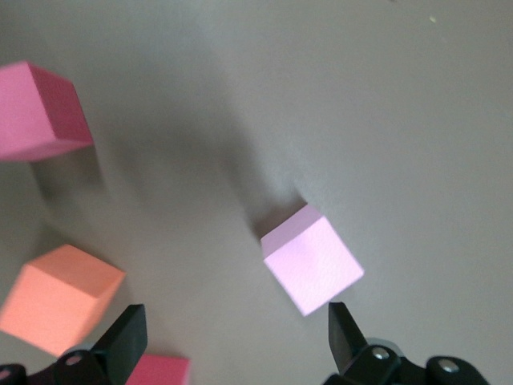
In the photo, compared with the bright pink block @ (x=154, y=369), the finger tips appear higher.
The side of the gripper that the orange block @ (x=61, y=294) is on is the left.
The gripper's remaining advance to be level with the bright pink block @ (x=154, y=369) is 4.6in.
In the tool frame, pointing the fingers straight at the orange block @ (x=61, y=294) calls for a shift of 5.7in to the left and 1.1in down.
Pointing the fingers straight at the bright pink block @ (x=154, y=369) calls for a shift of 3.4in to the left and 4.8in down.
